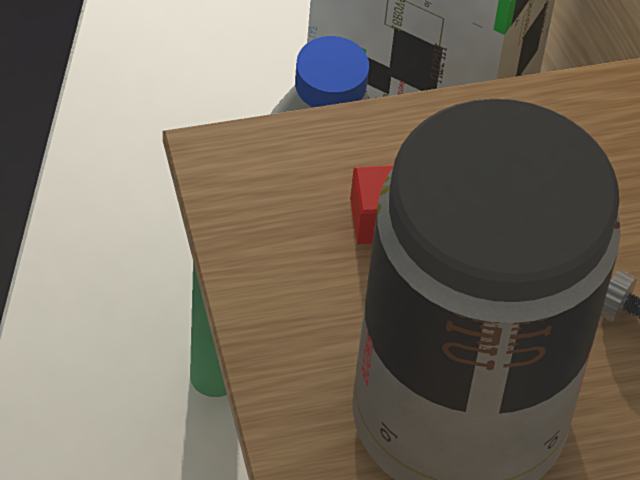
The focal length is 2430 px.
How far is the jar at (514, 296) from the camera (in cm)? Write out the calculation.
Real size ≈ 7.8 cm
Endpoints: (368, 278), (601, 308)
Size in pixels = √((601 - 368)² + (308 - 278)²) = 235 px
Depth = focal length × real size / size in pixels = 2430 × 7.8 / 235 = 80.7 cm
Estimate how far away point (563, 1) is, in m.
1.103
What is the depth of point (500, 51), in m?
1.045
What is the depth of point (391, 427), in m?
0.845
